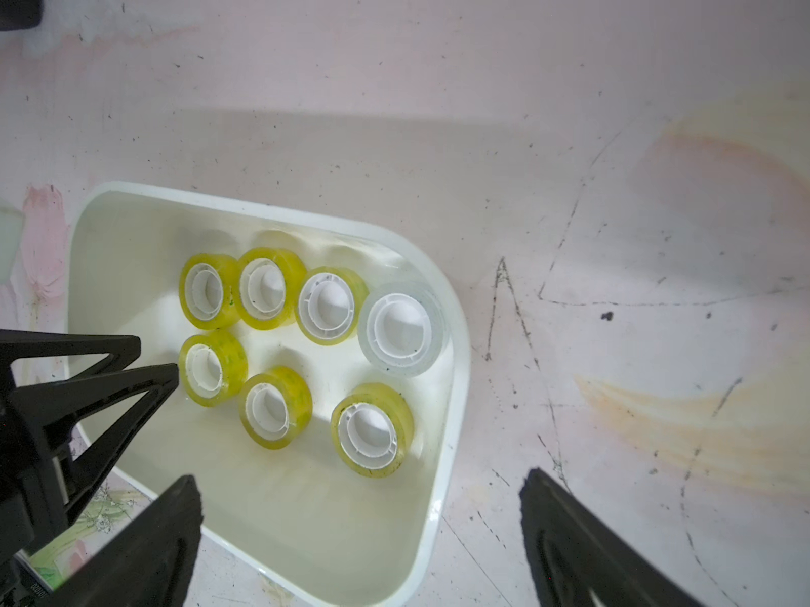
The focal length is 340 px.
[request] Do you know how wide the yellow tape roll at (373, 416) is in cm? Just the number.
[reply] 5.0
